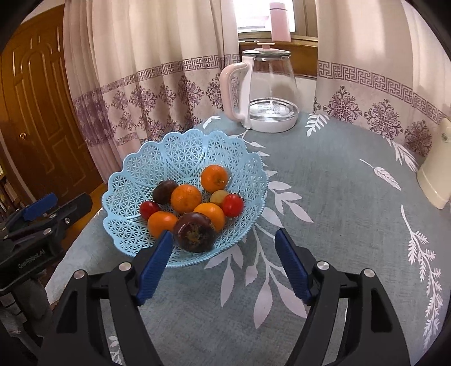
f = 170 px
Along the camera's depth axis, the light blue lattice basket at pixel <180, 156> relative to the dark round fruit at pixel <194, 233> is farther.
The way the dark round fruit at pixel <194, 233> must go, vertically in the frame, to land at the pink handle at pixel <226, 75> is up.
the dark round fruit at pixel <194, 233> is the destination; in depth from the camera, the pink handle goes closer
In image terms, the vertical direction the light blue lattice basket at pixel <180, 156> must move to reach the dark round fruit at pixel <194, 233> is down.
